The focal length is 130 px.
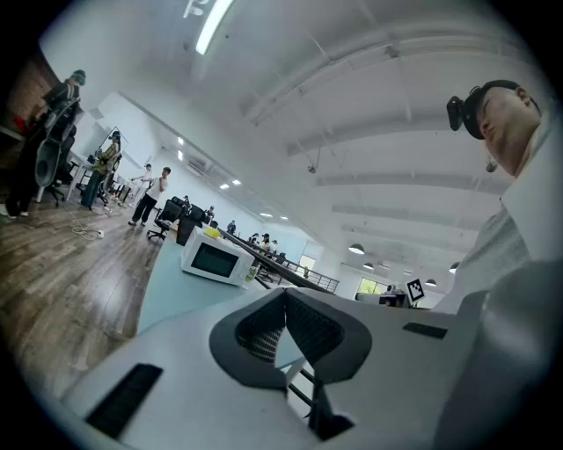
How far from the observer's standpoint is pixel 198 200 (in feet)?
19.103

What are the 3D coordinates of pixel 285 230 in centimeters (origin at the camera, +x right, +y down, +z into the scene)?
(12.8, 29.1, 590.9)

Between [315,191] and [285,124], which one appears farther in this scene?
[315,191]

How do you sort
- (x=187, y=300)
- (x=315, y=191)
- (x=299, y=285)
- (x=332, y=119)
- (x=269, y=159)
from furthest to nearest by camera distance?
(x=315, y=191) > (x=269, y=159) > (x=332, y=119) > (x=299, y=285) > (x=187, y=300)

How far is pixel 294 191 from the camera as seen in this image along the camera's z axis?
12.845 feet

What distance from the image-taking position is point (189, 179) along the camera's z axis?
5406mm

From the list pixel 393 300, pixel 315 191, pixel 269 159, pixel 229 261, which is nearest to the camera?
pixel 393 300

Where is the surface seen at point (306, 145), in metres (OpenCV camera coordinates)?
(0.569, -1.877, 2.862)

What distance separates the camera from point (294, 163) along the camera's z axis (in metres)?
3.637

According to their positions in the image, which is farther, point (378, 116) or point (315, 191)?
point (315, 191)

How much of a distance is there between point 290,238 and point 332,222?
1.913 m

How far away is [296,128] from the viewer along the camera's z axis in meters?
2.586

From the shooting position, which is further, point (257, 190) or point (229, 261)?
point (257, 190)

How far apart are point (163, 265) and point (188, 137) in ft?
8.214

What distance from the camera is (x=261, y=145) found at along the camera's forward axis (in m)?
2.918

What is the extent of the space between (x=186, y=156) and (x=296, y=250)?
660.6 cm

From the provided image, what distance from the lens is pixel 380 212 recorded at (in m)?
3.798

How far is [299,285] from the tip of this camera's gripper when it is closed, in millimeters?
913

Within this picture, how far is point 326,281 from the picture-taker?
535.3cm

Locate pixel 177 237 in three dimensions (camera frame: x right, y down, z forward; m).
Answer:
(-1.084, 0.140, 1.157)

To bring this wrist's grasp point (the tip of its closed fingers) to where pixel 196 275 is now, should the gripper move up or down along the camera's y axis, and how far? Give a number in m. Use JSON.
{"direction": "down", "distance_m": 0.262}

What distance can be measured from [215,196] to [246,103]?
5.074 metres

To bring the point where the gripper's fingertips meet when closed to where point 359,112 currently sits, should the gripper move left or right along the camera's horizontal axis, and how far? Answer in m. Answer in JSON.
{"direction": "right", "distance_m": 1.351}

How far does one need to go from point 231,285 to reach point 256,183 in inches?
103.35

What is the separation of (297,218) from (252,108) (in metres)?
3.143

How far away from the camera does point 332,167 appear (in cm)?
331.5

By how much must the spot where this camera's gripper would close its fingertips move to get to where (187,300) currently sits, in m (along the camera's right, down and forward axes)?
(-0.413, 0.273, 0.342)
